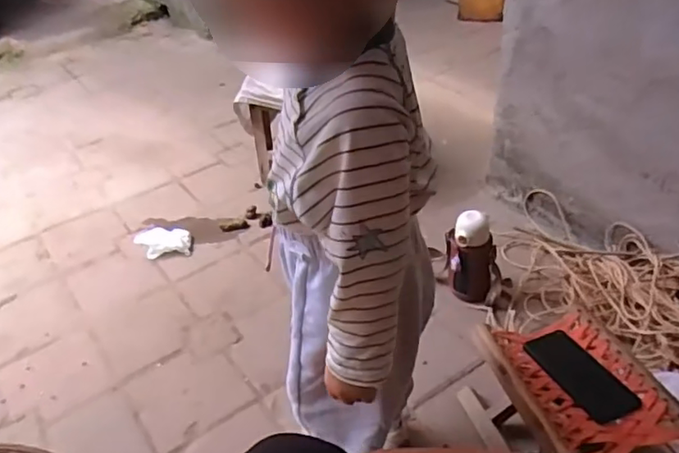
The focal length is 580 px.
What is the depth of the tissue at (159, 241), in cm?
148.7
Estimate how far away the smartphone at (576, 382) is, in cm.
90.0
